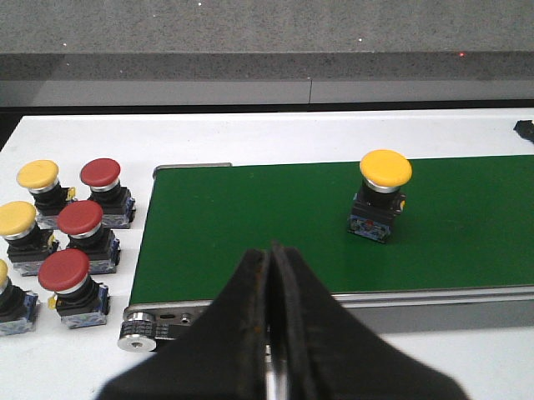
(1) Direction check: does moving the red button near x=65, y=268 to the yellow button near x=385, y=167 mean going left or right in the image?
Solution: right
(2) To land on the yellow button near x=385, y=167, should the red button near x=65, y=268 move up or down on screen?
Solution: up
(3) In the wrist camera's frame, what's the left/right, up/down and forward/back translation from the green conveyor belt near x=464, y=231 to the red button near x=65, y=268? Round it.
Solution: left: 13 inches, then down: 1 inch, then back: 1 inch
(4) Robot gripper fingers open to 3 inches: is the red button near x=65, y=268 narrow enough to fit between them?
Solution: yes
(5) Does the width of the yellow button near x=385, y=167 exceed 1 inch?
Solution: yes
